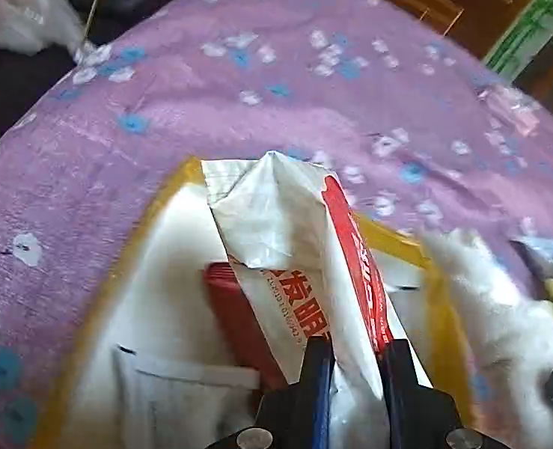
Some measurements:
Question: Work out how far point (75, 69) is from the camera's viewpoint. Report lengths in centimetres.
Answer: It's about 31.8 centimetres away.

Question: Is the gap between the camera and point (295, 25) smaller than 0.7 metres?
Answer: yes

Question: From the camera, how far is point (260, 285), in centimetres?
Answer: Approximately 14.1 centimetres.

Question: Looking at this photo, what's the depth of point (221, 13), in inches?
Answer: Depth: 17.5 inches.

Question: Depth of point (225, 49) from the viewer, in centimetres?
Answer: 40.6 centimetres from the camera.

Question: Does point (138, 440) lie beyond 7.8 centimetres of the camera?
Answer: yes

